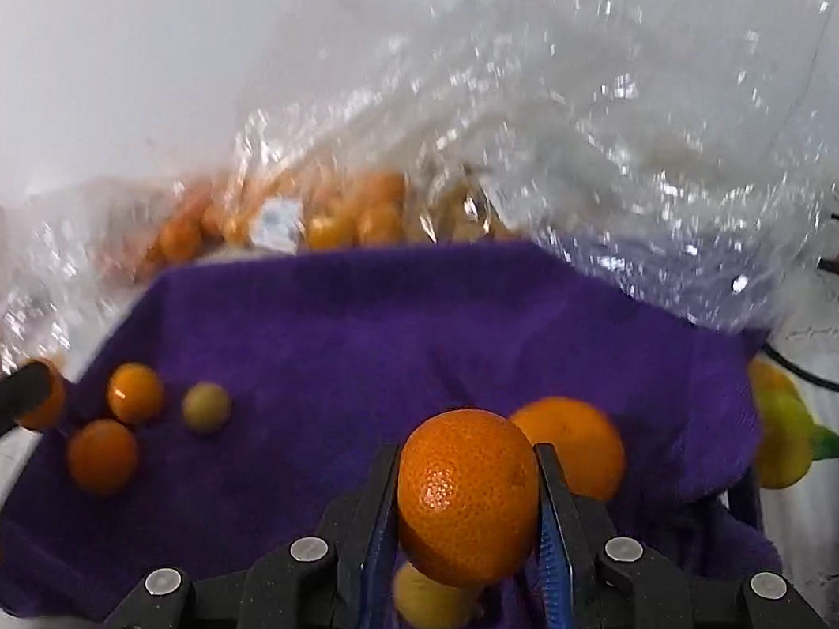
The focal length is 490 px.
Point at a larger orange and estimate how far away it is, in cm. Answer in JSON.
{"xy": [582, 439], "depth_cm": 14.4}
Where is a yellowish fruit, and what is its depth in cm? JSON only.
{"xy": [432, 598], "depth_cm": 12.6}
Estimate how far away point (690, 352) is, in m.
0.174
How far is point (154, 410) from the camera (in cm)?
22.3
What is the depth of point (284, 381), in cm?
23.7
